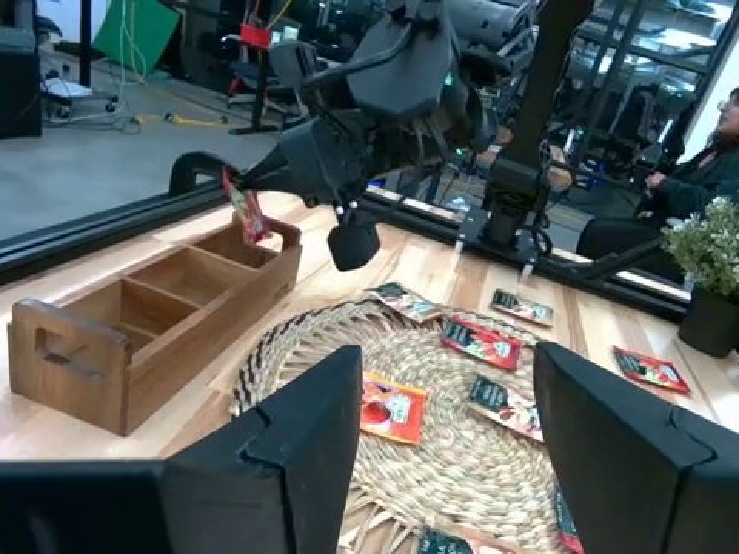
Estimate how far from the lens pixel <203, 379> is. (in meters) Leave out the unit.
0.355
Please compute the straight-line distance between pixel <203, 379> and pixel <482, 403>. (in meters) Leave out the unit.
0.206
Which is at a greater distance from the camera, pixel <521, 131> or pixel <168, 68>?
pixel <168, 68>
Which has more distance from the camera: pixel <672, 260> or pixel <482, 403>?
pixel <672, 260>
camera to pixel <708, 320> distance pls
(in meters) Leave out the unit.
0.583
